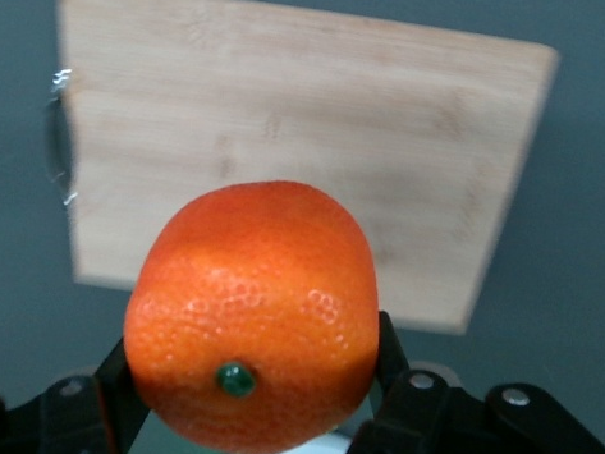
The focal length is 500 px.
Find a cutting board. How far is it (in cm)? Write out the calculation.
Position in the image: (198, 92)
Endpoints: (70, 128), (514, 190)
Size in the image = sqrt((514 - 70)**2 + (190 - 128)**2) = 448 px
True size ~ 32.9 cm
Distance = focal length * true size / size in the image = 500 * 32.9 / 448 = 36.7 cm
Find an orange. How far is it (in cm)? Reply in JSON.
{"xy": [250, 325], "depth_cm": 10.7}
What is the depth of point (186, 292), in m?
0.11
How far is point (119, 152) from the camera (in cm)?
36.7
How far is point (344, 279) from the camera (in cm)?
11.5
